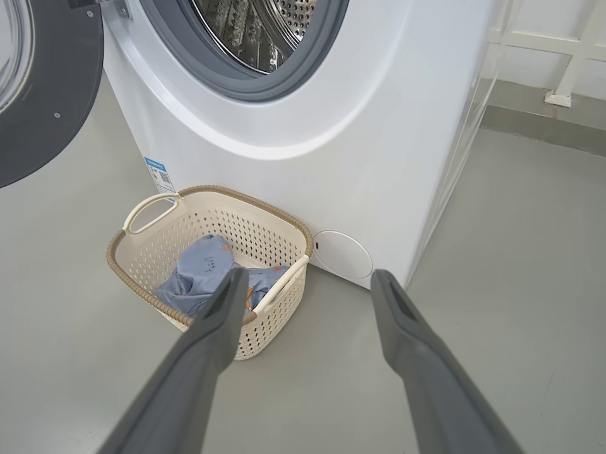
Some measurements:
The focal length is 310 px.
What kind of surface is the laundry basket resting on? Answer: A smooth grey floor
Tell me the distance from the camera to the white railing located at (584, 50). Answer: 75.9 centimetres
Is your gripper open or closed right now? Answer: My gripper is open.
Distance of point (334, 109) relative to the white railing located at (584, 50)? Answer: 84.6 centimetres
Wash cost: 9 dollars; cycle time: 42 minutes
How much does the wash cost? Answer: 9 dollars
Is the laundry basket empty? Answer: No, there is blue-grey fabric inside it.
